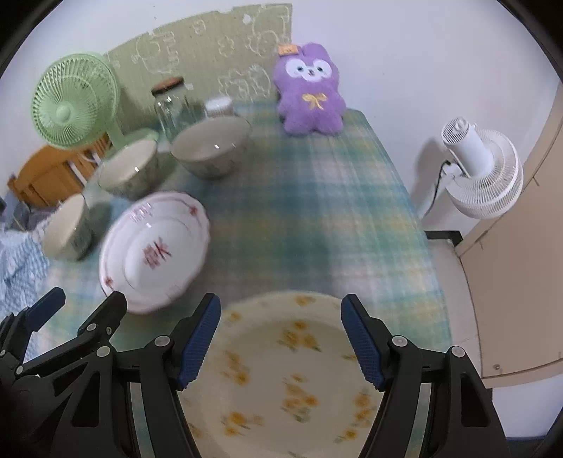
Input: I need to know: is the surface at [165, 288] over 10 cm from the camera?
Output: Yep.
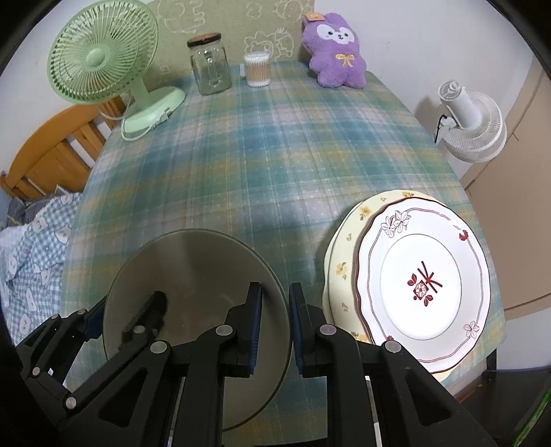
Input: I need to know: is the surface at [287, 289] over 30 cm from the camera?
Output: Nope.
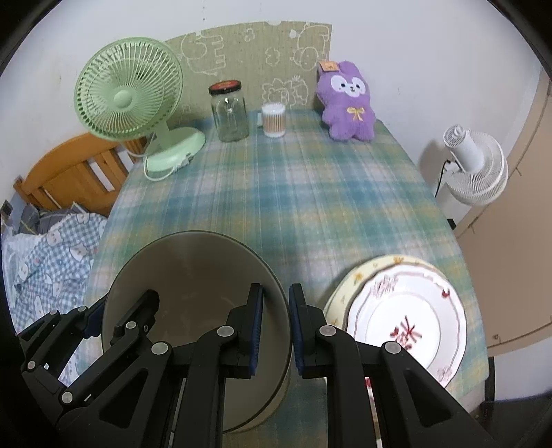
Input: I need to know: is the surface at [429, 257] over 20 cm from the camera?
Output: Yep.
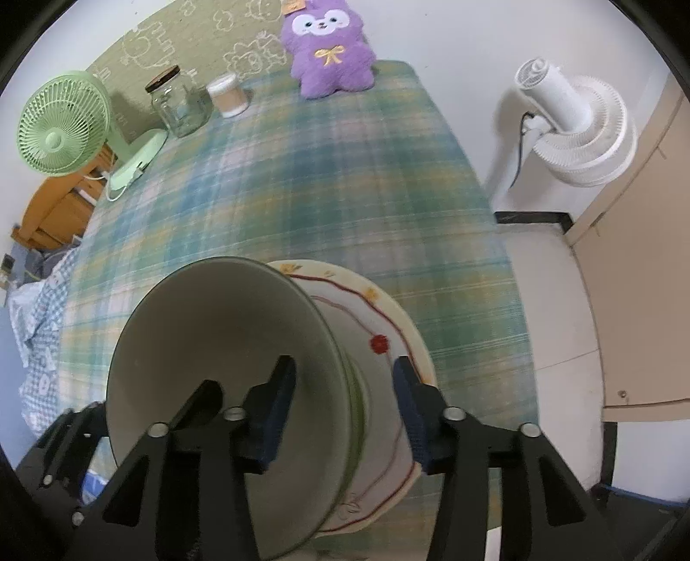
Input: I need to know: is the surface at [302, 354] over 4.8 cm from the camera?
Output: Yep.
